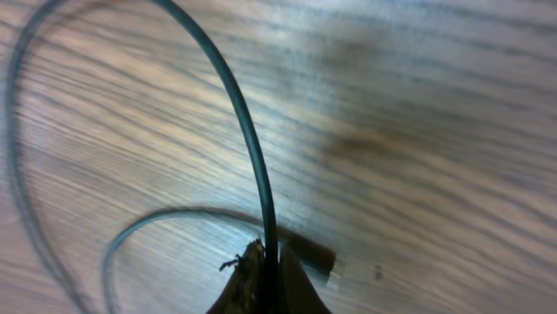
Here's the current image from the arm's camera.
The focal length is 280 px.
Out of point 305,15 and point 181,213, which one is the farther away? point 181,213
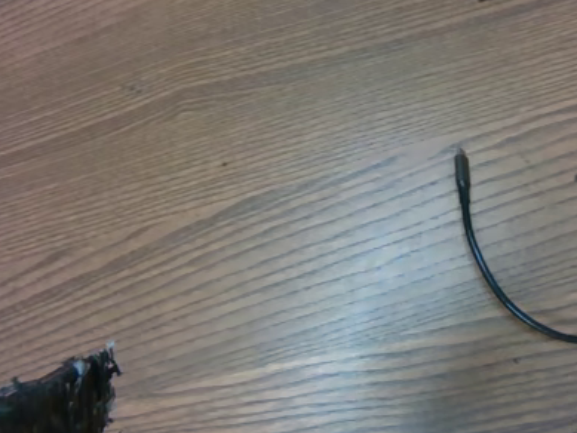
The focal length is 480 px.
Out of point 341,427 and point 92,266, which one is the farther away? point 92,266
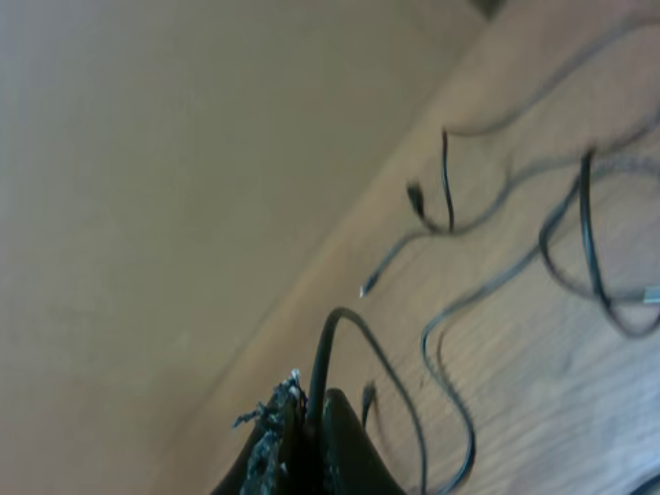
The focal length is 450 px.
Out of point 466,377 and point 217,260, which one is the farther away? point 217,260
